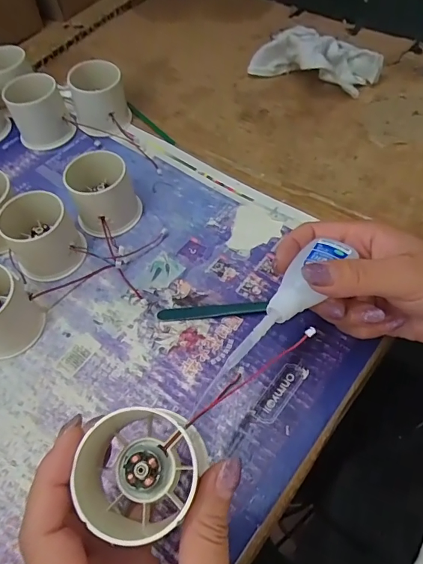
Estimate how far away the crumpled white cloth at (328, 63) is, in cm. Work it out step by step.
Edge pixels: (257, 50), (379, 77)
Physical span ≈ 13.5 cm
Apparent span = √((379 − 257)² + (77 − 50)²) = 125 px
Focal length ≈ 420 px
Depth = focal length × physical span ÷ apparent span = 420 × 13.5 ÷ 125 = 45.4 cm
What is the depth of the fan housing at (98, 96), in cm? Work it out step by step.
Edge pixels: (90, 59), (108, 131)
Physical span ≈ 7.5 cm
Apparent span = √((108 − 90)² + (131 − 59)²) = 74 px
Depth = focal length × physical span ÷ apparent span = 420 × 7.5 ÷ 74 = 42.6 cm
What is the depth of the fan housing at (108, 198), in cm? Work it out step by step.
Edge pixels: (85, 152), (119, 234)
Physical span ≈ 7.6 cm
Apparent span = √((119 − 85)² + (234 − 152)²) = 89 px
Depth = focal length × physical span ÷ apparent span = 420 × 7.6 ÷ 89 = 35.9 cm
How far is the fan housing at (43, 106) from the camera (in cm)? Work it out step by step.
Edge pixels: (22, 75), (54, 148)
Physical span ≈ 8.0 cm
Apparent span = √((54 − 22)² + (148 − 75)²) = 80 px
Depth = focal length × physical span ÷ apparent span = 420 × 8.0 ÷ 80 = 42.0 cm
